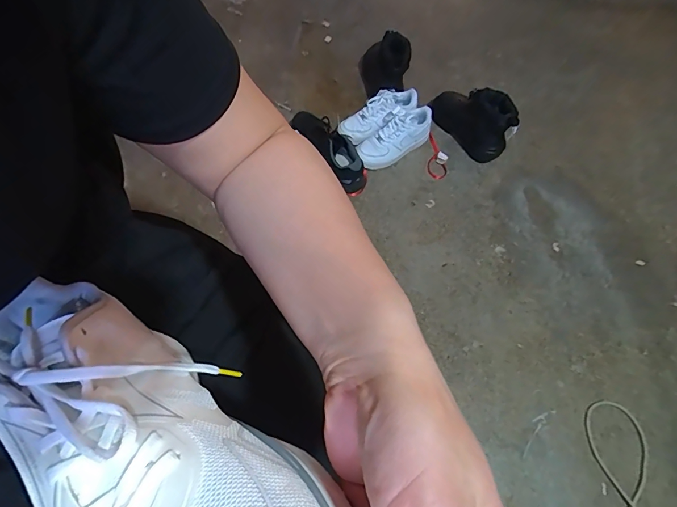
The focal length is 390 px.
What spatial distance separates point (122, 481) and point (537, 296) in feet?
3.52

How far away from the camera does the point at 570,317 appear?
3.354ft

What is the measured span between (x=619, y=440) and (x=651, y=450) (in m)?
0.07

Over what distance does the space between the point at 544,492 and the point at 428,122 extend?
972 mm

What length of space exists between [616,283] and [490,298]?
377 mm

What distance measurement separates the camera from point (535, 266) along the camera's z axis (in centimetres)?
108.8

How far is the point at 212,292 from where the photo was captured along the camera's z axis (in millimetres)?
385

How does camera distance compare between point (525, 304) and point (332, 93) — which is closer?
point (525, 304)

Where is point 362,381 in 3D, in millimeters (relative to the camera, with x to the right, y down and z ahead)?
(10, 56, 173)

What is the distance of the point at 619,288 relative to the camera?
1.08 meters

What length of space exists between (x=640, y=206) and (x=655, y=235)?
0.11 metres

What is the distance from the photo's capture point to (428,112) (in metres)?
1.16

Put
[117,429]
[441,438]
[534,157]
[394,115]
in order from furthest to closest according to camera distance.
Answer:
[534,157]
[394,115]
[117,429]
[441,438]

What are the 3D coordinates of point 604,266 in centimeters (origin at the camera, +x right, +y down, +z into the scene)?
(74.2, 3.7, 109.8)

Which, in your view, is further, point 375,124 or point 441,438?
point 375,124

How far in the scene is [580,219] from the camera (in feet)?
3.75

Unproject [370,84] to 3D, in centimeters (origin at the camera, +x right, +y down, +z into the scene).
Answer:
(10.1, -54.4, 126.5)

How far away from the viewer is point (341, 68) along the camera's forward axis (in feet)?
4.43

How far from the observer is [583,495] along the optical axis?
82.3 cm

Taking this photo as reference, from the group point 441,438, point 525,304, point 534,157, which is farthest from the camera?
point 534,157

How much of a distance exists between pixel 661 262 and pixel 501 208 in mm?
459

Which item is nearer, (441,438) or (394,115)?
(441,438)

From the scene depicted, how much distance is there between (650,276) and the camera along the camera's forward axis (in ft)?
3.59
